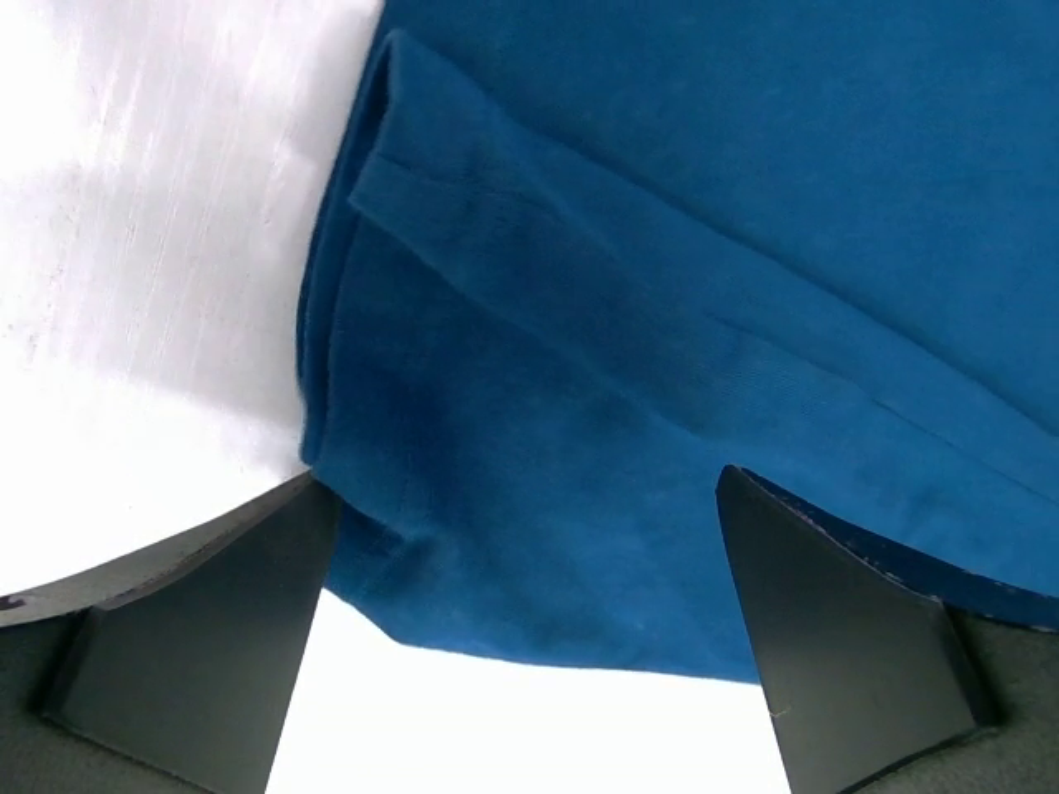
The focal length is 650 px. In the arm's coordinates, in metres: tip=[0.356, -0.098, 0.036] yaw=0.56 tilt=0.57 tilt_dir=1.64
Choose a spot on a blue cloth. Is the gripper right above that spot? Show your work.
Blue cloth: pixel (631, 252)
Spot straight below the gripper: (506, 450)
Gap right in the image ~ 0.026 m
Gap up in the image ~ 0.050 m
Image right, in the arm's axes = (cos(yaw), sin(yaw)) = (cos(0.56), sin(0.56)) = (0.847, 0.531)
Image up, in the arm's axes = (-sin(yaw), cos(yaw)) = (-0.531, 0.847)
Move = gap right * image right + gap up * image up = 0.026 * (0.847, 0.531) + 0.050 * (-0.531, 0.847) = (-0.005, 0.056) m
Target = tip + move = (0.356, -0.098) + (-0.005, 0.056) = (0.351, -0.042) m
Length of the move = sqrt((-0.005)**2 + 0.056**2) = 0.056 m
Lined up (within 0.02 m)? 0.056 >= 0.02, so no
